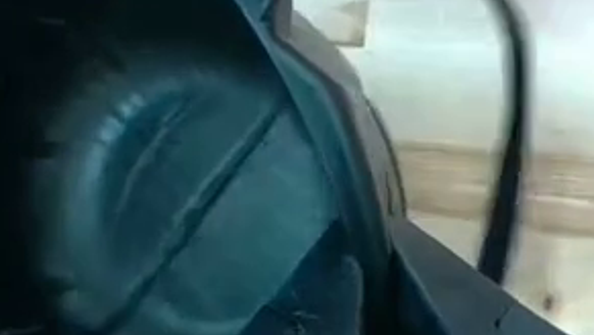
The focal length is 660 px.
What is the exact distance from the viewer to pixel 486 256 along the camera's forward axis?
0.224 metres

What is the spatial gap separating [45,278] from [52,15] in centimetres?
6.7

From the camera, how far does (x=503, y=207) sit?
22.0cm

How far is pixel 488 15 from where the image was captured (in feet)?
0.718

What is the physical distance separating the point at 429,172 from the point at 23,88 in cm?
13.4

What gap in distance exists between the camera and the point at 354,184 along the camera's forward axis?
91mm

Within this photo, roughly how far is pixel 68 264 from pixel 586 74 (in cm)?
16.3

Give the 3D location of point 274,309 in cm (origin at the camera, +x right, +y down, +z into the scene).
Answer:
(-0.2, 1.6, 7.4)

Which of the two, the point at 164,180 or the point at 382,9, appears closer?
the point at 164,180

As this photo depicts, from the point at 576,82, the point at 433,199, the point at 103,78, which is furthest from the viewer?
the point at 433,199

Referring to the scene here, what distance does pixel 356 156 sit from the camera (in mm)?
91

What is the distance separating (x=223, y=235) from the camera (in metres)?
0.160

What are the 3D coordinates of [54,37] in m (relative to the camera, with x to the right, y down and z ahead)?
(-0.058, -0.031, 0.158)

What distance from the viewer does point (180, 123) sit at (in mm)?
161

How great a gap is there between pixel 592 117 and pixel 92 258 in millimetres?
154

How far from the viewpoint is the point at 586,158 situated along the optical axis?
0.206 m

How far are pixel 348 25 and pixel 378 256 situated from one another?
16.7cm

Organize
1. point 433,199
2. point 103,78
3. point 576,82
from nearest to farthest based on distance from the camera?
point 103,78 < point 576,82 < point 433,199

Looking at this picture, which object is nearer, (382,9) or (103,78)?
(103,78)

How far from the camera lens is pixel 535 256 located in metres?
0.216

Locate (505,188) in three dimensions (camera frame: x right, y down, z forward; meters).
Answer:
(0.069, 0.007, 0.220)

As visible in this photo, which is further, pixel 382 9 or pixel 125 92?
pixel 382 9

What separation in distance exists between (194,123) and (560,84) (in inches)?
4.73
